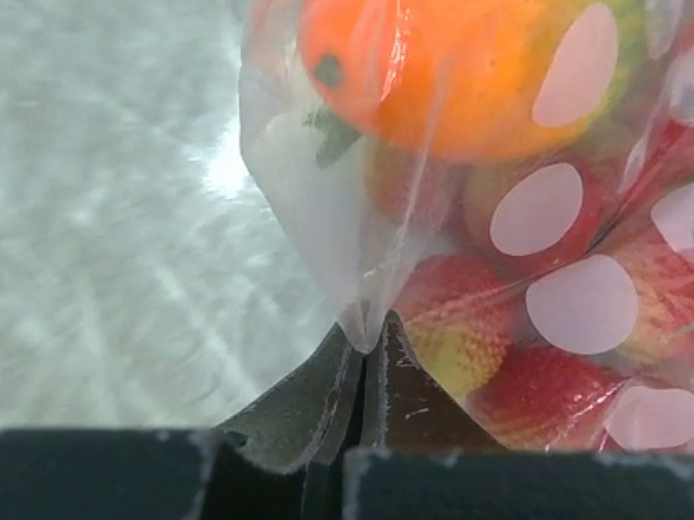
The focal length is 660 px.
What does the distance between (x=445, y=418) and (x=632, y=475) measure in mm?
54

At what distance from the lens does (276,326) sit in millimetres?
342

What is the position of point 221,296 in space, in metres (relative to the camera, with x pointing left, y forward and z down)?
(0.063, 0.338, 0.018)

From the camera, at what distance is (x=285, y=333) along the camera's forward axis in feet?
1.124

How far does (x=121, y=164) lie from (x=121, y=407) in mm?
129

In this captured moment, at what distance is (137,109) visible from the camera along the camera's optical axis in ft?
1.030

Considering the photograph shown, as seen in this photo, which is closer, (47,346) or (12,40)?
(12,40)

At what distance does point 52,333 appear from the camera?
34.6 centimetres

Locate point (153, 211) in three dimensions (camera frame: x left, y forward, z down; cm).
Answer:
(9.4, 32.7, -2.4)

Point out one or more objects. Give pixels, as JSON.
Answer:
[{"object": "bag", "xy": [353, 233]}, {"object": "orange fruit", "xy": [437, 40]}]

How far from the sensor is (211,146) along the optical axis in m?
0.318

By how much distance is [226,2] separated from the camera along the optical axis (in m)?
0.299

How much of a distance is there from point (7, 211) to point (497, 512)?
1.137 feet

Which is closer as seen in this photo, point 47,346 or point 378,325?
point 378,325

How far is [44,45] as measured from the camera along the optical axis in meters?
0.308

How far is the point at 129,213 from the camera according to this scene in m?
0.328

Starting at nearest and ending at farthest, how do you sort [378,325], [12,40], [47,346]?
[378,325], [12,40], [47,346]

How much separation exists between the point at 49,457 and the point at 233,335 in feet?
1.027
